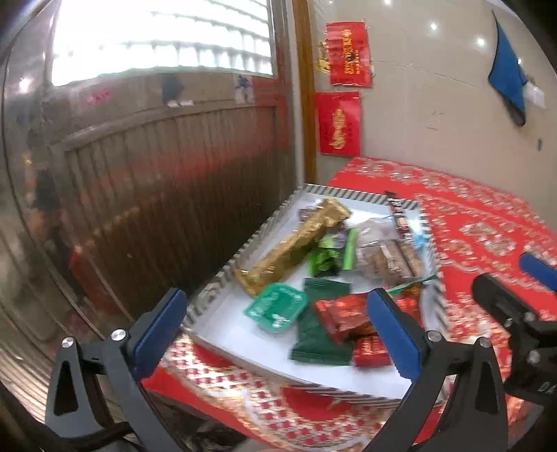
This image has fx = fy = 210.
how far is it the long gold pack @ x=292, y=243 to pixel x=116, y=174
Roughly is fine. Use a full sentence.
The long gold pack @ x=292, y=243 and pixel x=116, y=174 are 0.30 m apart.
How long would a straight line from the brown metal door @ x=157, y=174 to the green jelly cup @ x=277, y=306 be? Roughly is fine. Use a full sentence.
Going straight from the brown metal door @ x=157, y=174 to the green jelly cup @ x=277, y=306 covers 0.31 m.
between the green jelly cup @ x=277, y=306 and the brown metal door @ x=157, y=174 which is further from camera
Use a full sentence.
Ranking the green jelly cup @ x=277, y=306 and the brown metal door @ x=157, y=174 by depth, the farther comes out as the brown metal door.
